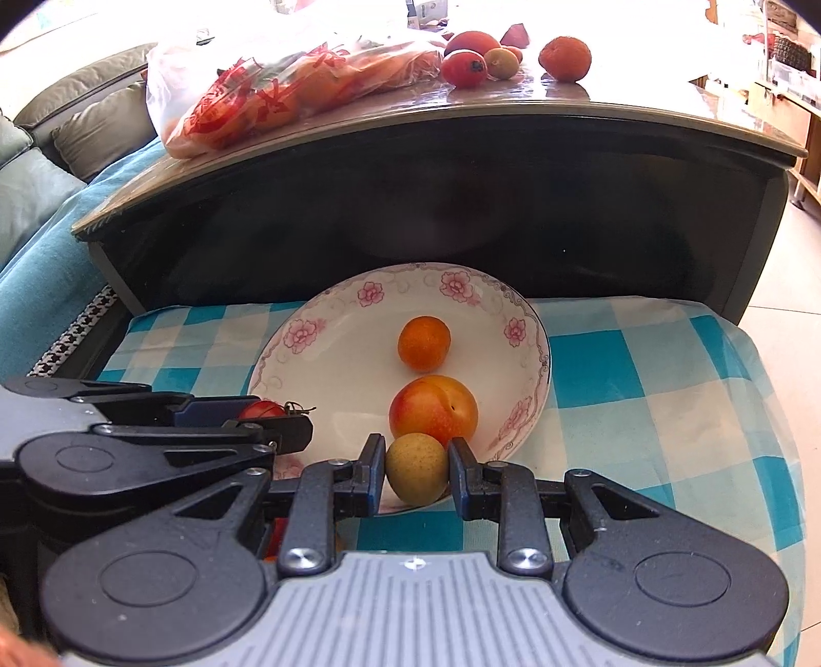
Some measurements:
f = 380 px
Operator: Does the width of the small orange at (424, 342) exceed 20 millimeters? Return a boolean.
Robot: true
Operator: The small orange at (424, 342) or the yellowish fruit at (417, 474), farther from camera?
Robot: the small orange
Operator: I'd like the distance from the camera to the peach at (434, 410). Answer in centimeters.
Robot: 17.4 centimeters
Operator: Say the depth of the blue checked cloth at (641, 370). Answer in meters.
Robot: 0.209 meters
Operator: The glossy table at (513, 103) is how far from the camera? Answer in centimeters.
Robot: 15.9 centimeters
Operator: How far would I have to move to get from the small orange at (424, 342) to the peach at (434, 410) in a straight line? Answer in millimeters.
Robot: 57 millimeters
